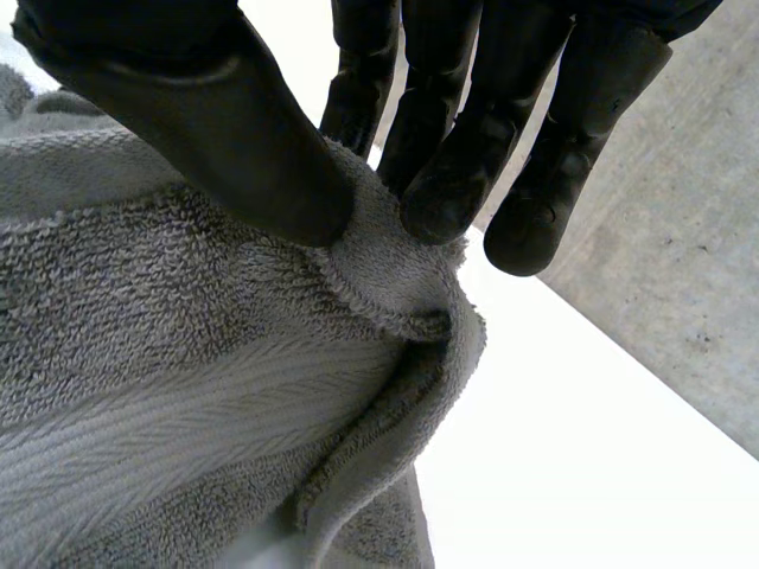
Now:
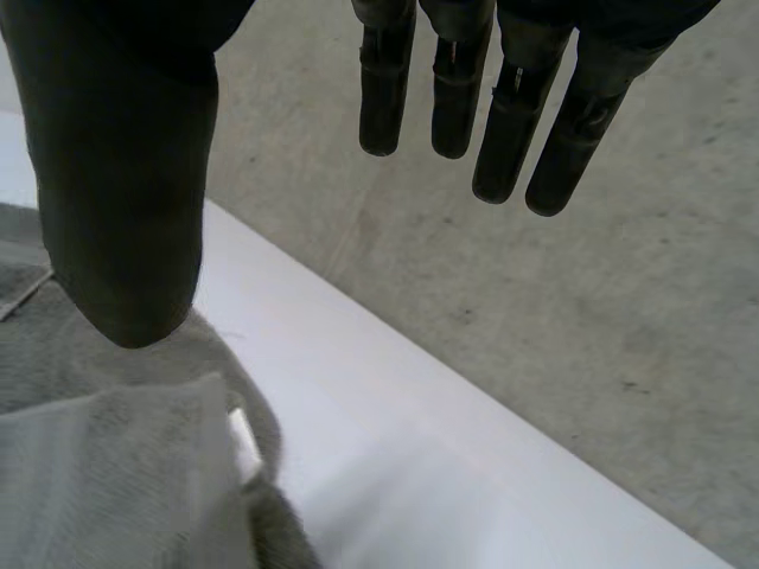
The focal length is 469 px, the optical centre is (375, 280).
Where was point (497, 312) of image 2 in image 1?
[745, 346]
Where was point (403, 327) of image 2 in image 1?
[627, 344]
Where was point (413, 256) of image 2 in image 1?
[651, 277]
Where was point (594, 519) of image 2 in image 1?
out of view
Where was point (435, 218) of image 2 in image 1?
[685, 243]
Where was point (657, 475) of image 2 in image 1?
out of view
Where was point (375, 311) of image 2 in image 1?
[597, 323]
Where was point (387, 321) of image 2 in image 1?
[609, 335]
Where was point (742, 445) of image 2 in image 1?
out of view
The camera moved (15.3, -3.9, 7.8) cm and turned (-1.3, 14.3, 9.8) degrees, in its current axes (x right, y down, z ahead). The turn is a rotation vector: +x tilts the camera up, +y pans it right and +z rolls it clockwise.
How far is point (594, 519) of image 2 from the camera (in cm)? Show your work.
Same point in image 1: out of view, so can't triangulate
Depth by eye ≈ 46.8 cm
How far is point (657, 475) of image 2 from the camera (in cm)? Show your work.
Same point in image 1: out of view, so can't triangulate
Depth by eye ≈ 51.5 cm
